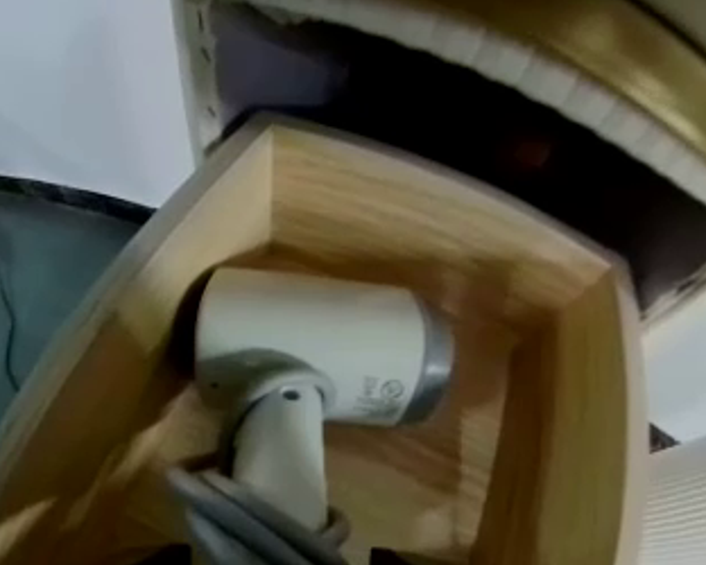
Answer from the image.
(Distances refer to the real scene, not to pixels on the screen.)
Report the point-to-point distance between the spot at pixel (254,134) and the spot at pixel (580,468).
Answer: 220 mm
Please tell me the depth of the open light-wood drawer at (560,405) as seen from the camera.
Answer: 167 mm
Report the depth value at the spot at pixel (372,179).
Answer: 191 mm
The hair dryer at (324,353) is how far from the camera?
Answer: 141 mm
